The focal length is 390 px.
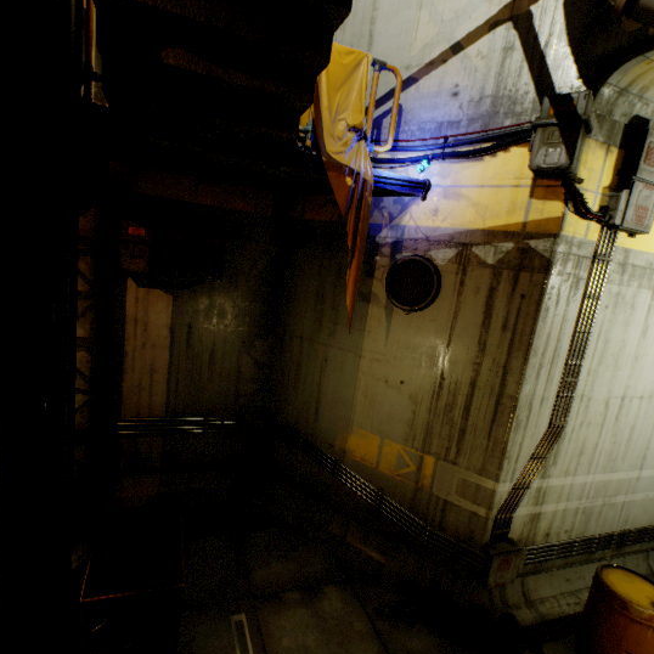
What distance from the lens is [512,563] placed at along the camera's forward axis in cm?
556

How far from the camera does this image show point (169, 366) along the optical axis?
6759 millimetres

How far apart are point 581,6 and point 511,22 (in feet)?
2.38

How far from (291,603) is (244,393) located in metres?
3.49

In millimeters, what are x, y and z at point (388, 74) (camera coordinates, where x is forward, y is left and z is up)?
(5919, -871, 3717)

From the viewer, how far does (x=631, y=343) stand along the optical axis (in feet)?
19.2

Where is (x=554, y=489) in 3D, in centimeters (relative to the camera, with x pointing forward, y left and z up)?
(589, -332, -240)

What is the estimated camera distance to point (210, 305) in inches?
269

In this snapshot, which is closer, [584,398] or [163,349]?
[584,398]

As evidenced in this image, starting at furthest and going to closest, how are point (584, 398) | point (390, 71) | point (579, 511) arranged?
point (579, 511), point (584, 398), point (390, 71)

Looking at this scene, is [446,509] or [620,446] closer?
[446,509]

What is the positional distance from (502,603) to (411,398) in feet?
10.7

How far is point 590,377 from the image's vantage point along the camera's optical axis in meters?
5.66

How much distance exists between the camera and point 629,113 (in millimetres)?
4897

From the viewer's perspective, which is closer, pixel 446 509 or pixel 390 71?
pixel 390 71

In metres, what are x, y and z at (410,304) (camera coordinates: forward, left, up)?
(5.86, -1.20, 0.32)

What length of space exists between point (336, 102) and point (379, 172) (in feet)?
3.39

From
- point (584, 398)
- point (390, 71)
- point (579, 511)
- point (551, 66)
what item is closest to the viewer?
point (551, 66)

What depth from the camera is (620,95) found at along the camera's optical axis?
4.72 m

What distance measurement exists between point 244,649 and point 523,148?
7.01 m

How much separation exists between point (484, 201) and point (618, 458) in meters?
4.57

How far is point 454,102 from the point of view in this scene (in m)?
5.46

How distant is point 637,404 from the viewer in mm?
6204
